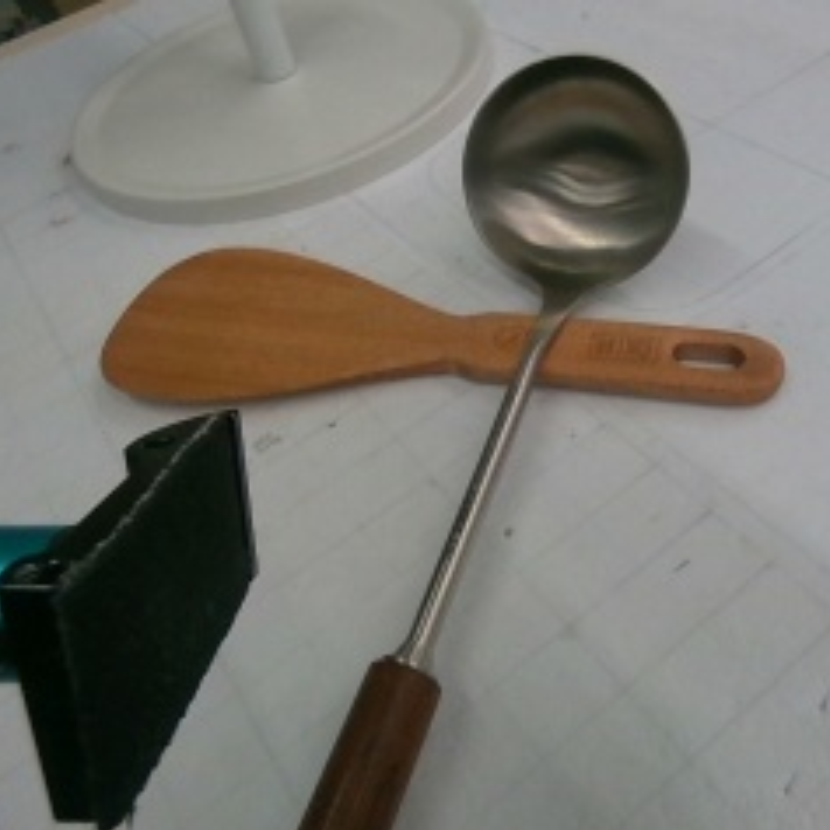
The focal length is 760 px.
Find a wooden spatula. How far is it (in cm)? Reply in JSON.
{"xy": [253, 323], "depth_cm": 25.9}
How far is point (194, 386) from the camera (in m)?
0.243
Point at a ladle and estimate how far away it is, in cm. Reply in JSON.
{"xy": [576, 148], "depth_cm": 22.9}
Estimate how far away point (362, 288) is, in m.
0.261
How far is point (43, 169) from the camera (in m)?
0.375
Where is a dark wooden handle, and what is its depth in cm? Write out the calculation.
Position in the image: (379, 744)
Opposite edges: (338, 745), (409, 775)
Size in the image = √((409 − 338)² + (775 − 745)²) = 77 px
Actual size ≈ 1.5 cm
Depth = focal length × actual size ÷ size in the image = 760 × 1.5 ÷ 77 = 14.8 cm
